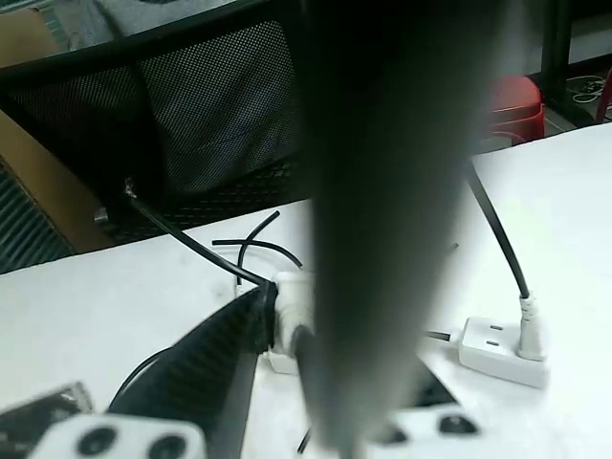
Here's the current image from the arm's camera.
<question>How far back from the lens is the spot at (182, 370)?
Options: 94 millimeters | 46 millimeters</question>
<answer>94 millimeters</answer>
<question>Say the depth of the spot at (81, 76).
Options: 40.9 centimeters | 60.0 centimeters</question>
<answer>60.0 centimeters</answer>
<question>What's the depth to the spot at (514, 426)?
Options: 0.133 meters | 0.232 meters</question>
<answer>0.232 meters</answer>
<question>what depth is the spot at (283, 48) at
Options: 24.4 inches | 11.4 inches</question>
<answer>24.4 inches</answer>
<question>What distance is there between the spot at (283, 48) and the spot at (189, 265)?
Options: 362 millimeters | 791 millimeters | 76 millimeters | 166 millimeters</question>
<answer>362 millimeters</answer>
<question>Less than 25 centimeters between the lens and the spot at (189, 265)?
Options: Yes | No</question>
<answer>No</answer>
